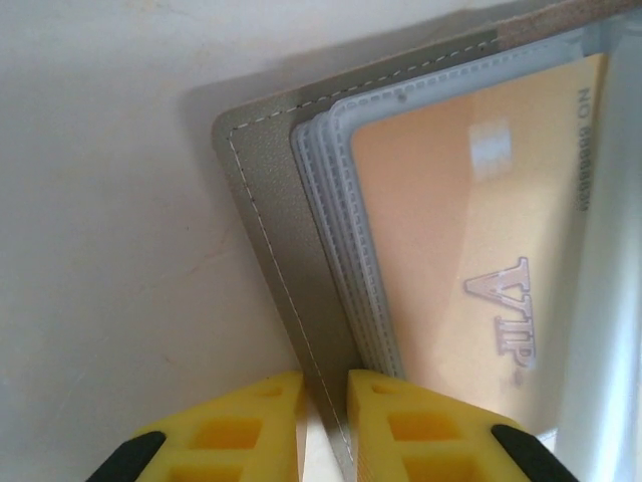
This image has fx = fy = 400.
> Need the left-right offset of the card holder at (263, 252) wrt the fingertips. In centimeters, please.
left by 1.3 centimeters
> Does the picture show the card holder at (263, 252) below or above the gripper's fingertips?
above
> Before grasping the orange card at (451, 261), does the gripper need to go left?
no
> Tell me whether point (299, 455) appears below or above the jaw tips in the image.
below
